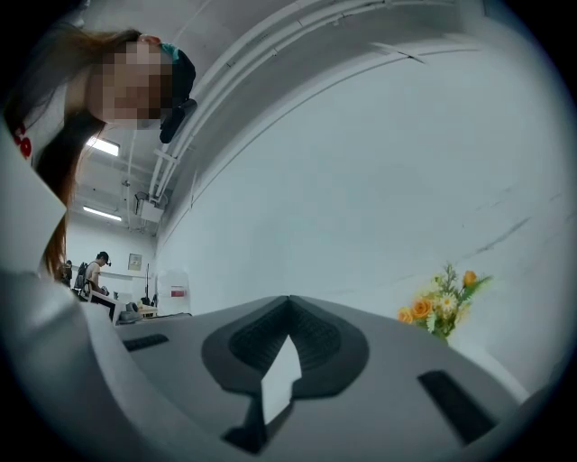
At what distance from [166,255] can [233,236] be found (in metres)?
2.351

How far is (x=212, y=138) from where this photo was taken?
5.440 feet

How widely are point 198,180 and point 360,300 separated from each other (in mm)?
1889

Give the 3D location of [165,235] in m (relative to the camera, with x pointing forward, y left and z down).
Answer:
(2.362, 2.686, 0.138)

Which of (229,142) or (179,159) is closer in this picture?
(229,142)

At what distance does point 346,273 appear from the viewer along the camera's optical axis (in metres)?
0.374

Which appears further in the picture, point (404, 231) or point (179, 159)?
point (179, 159)

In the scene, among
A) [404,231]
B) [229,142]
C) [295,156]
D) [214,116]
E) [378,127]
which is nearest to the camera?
[404,231]

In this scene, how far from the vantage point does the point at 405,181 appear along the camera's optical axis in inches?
12.55

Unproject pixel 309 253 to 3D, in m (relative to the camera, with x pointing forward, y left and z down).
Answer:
(0.456, -0.071, 0.080)

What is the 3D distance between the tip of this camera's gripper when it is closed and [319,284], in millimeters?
347

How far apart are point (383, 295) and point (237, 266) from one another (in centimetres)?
63.1

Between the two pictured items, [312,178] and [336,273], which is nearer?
[336,273]

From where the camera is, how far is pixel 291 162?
59.4 cm

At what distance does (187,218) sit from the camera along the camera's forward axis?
1383 mm

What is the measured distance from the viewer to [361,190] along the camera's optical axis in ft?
1.296

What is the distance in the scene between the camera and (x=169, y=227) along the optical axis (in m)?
2.113

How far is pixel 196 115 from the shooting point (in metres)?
0.939

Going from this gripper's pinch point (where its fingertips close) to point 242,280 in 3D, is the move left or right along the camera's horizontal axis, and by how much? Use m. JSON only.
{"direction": "left", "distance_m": 0.222}

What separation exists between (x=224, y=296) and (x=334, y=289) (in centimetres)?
61.3

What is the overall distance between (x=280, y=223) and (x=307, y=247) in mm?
161

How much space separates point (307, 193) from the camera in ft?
1.669

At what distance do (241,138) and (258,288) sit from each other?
124.8 centimetres

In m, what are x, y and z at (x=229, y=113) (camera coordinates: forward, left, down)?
(1.561, 0.884, -1.730)

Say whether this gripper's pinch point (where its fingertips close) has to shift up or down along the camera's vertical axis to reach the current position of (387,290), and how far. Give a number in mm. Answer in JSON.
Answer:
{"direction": "down", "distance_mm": 109}

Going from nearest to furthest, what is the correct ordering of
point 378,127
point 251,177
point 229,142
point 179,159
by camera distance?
point 378,127, point 251,177, point 229,142, point 179,159

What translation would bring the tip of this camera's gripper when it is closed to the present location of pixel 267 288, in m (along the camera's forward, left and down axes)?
(0.421, 0.081, 0.187)
